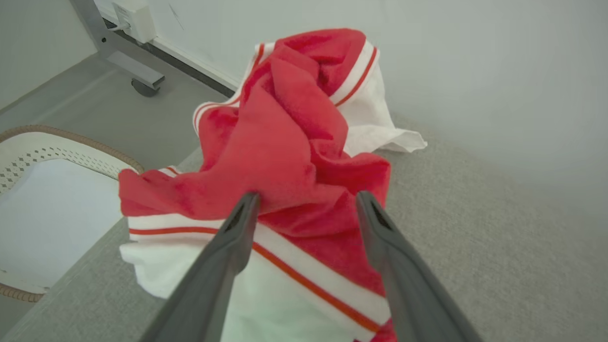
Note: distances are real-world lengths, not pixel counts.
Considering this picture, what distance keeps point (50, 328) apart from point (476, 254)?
24.4 cm

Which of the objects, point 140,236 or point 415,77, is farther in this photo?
point 415,77

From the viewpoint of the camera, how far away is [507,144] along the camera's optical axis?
359 mm

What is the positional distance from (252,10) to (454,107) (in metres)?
0.389

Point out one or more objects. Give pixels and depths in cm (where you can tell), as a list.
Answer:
- wheel [146, 90]
- white basket [46, 189]: 40.3 cm

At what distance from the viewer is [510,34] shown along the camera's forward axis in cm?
26.7

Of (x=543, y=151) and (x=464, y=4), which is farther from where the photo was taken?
(x=543, y=151)

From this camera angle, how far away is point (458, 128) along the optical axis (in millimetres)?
384

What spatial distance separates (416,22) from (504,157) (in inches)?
9.87

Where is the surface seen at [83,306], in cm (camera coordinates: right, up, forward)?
(-11.6, -7.1, 12.3)

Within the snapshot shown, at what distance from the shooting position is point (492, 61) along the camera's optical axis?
296 mm

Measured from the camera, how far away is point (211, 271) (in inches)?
2.65

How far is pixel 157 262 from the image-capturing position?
118mm

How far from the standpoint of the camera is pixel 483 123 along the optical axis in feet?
1.174

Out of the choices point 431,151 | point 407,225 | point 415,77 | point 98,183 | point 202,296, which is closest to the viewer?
point 202,296

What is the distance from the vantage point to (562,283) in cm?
15.4

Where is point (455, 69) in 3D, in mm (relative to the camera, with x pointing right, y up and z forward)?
(207, 139, 327)

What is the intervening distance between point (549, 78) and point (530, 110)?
4.8 cm
